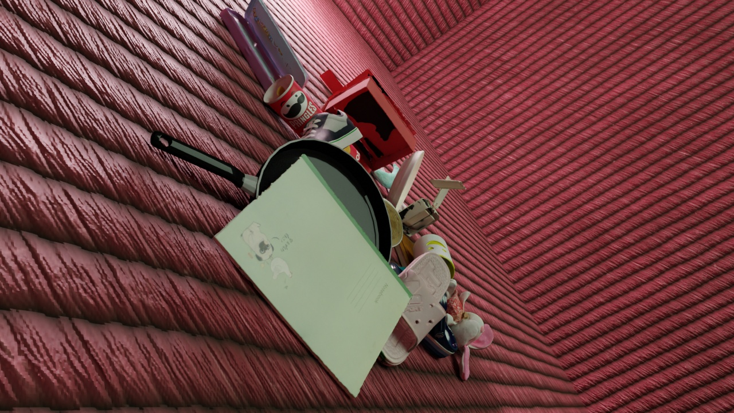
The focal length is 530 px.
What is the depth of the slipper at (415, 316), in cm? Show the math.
Edge pixels: (427, 252), (400, 364)
True span across the view ~ 18.0 cm
Apparent span = sqrt((427 - 400)**2 + (364 - 252)**2) = 115 px
Distance from the camera = focal length * true span / apparent span = 530 * 18.0 / 115 = 83.0 cm
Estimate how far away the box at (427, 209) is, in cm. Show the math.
Edge pixels: (459, 180), (405, 235)
True span across the view ~ 18.9 cm
Apparent span = sqrt((459 - 405)**2 + (235 - 180)**2) = 77 px
Distance from the camera = focal length * true span / apparent span = 530 * 18.9 / 77 = 130.1 cm
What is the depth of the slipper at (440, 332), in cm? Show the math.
Edge pixels: (399, 264), (434, 357)
True span across the view ~ 18.0 cm
Apparent span = sqrt((434 - 399)**2 + (357 - 264)**2) = 99 px
Distance from the camera = focal length * true span / apparent span = 530 * 18.0 / 99 = 96.4 cm
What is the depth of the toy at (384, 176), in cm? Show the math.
Edge pixels: (395, 163), (378, 182)
True span across the view ~ 6.8 cm
Apparent span = sqrt((395 - 378)**2 + (182 - 163)**2) = 25 px
Distance from the camera = focal length * true span / apparent span = 530 * 6.8 / 25 = 144.2 cm
